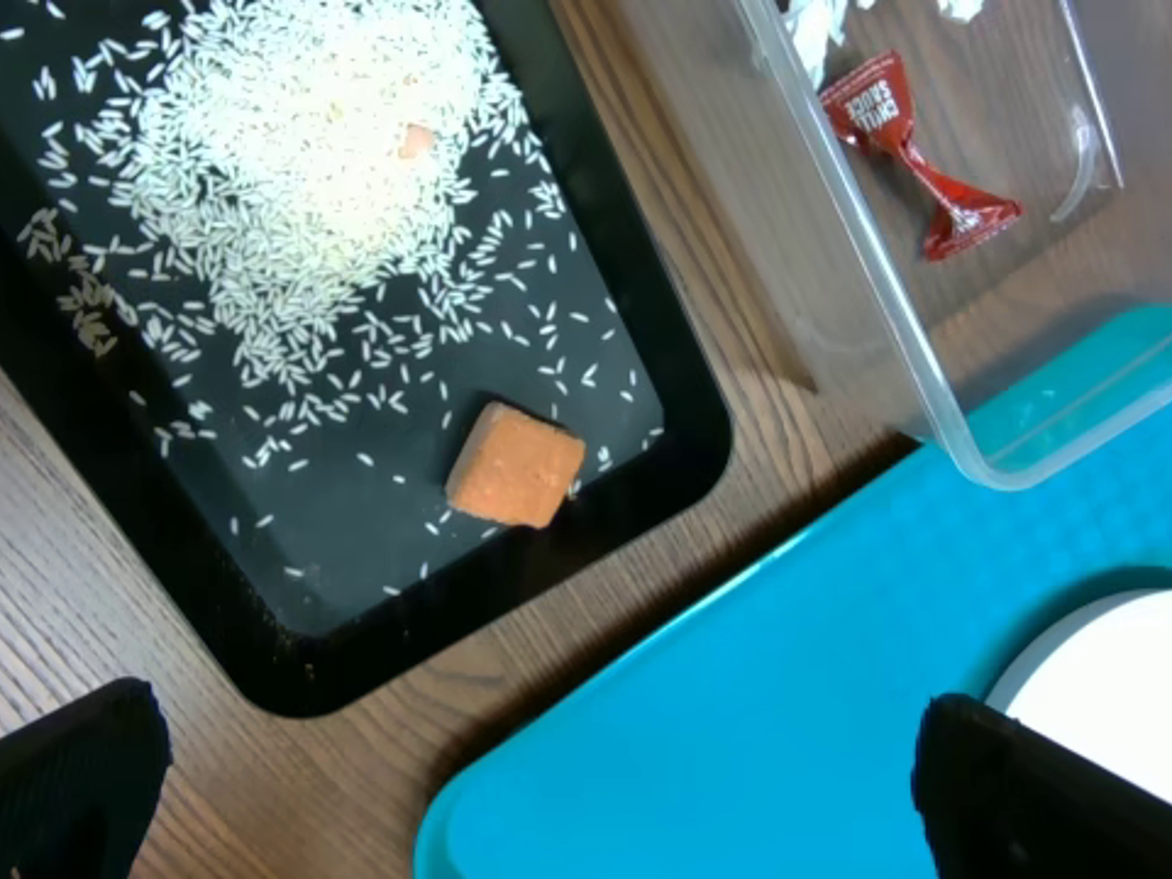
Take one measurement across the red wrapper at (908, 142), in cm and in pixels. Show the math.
True size ≈ 7.9 cm
Endpoints: (858, 72), (981, 242)
Apparent size = sqrt((981 - 858)^2 + (242 - 72)^2) = 210 px
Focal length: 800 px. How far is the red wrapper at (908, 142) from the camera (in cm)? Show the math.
Distance from the camera = focal length * true size / apparent size = 800 * 7.9 / 210 = 30.1 cm
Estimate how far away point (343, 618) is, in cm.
29.6
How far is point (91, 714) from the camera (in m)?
0.081
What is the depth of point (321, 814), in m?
0.315
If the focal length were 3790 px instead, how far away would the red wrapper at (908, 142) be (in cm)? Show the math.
Distance from the camera = focal length * true size / apparent size = 3790 * 7.9 / 210 = 142.6 cm
